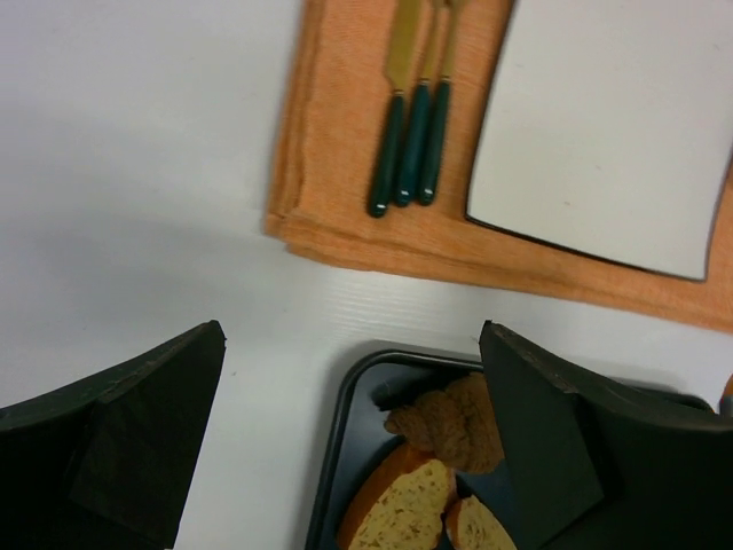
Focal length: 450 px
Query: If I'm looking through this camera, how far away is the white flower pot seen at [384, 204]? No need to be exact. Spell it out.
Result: Not in frame.
Query: Can you tell if the spot at pixel [73, 177] is closer to the camera than the square white plate seen at [606, 138]?
Result: Yes.
